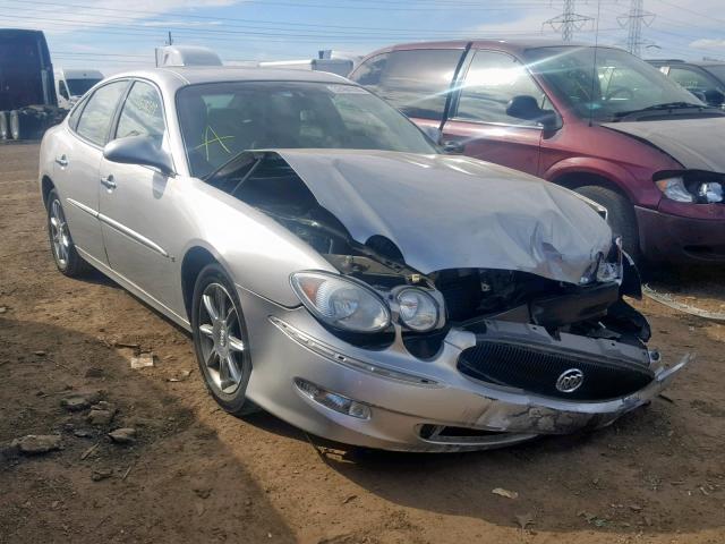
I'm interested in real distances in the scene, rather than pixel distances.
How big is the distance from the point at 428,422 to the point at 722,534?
108 centimetres

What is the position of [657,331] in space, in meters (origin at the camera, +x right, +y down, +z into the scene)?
(1.83, 0.37, 4.76)

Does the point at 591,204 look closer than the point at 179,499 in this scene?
No

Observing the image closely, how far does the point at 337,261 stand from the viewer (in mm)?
3047

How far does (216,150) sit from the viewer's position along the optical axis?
4.07 m

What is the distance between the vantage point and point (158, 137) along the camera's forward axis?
13.9 ft

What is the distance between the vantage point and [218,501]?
2.86 metres

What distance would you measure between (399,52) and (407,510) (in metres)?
5.61

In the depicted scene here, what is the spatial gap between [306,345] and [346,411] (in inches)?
11.4

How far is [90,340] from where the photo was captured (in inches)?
178

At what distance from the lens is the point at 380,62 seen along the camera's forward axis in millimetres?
7699

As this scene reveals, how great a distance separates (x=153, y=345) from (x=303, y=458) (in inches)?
64.9

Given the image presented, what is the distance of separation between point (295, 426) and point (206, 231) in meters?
1.01

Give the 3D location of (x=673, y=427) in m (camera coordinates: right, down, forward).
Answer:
(1.39, 0.70, 3.45)

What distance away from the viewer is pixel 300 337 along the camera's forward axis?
2900 millimetres

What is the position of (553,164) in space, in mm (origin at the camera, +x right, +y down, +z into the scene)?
(1476, -828, 5941)

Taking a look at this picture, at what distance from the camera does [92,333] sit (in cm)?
463

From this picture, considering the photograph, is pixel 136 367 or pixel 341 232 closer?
pixel 341 232

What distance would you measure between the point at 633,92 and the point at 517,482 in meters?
4.43

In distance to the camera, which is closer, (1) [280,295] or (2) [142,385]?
(1) [280,295]

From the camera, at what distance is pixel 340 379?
2789 mm
